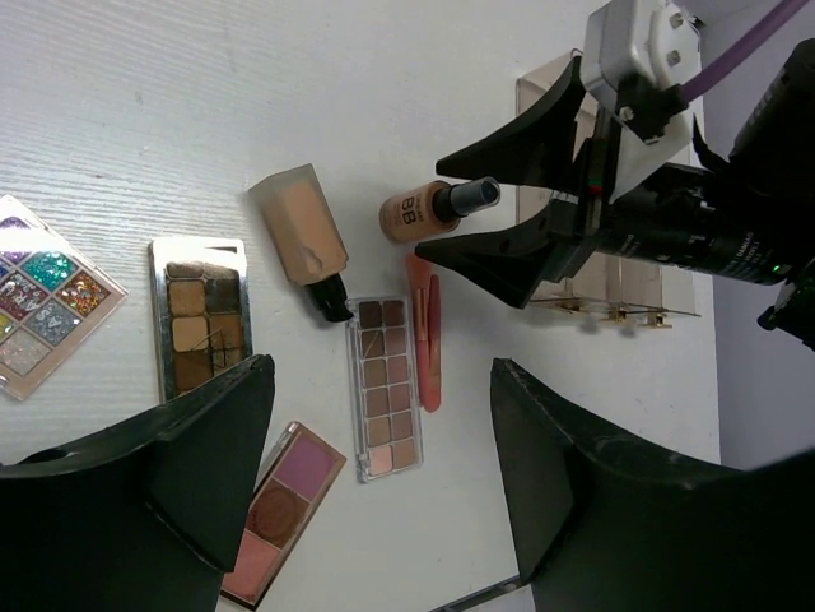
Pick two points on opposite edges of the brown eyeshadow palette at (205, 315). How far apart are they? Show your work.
Actual size ≈ 5.1 cm
Edge pixels: (156, 319), (249, 312)
Size in pixels = √((249 - 156)² + (319 - 312)²) = 93 px
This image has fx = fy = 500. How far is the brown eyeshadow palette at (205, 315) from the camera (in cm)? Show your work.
Distance from the camera = focal length · actual size / size in pixels = 500 · 5.1 / 93 = 27.4 cm
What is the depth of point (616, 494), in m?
0.06
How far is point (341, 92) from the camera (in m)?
0.36
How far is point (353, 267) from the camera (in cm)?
35.9
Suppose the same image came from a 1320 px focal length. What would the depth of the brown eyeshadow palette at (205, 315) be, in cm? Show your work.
Distance from the camera = focal length · actual size / size in pixels = 1320 · 5.1 / 93 = 72.4 cm
